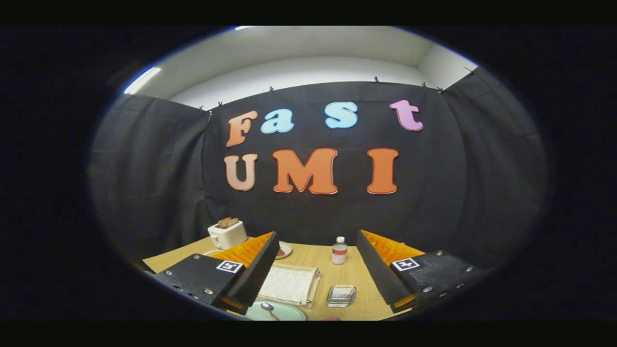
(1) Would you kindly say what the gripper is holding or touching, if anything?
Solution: The gripper is open and does not appear to be holding anything.
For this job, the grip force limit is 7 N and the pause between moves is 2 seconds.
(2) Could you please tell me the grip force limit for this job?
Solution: 7 N.
(3) What depth would a depth sensor at the camera report for the spot @ <284, 250>? Reply in plain English.
Solution: Along the camera's viewing axis, the spot @ <284, 250> is 74.3 centimeters out.
(4) Which is the more faraway one, point <335, 177> or the wooden tabletop @ <347, 276>? Reply in plain English.
Solution: Of point <335, 177> and the wooden tabletop @ <347, 276>, the one sitting further away is point <335, 177>.
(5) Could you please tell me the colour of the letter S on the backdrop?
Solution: Light blue.
(6) Say the depth of the spot @ <290, 284>. Reply in plain English.
Solution: The camera is separated from the spot @ <290, 284> by 47.2 centimeters.
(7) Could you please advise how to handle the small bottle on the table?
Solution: Grip its body gently, keeping it upright.
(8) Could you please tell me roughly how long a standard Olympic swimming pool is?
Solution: A standard Olympic swimming pool is 50 metres long.
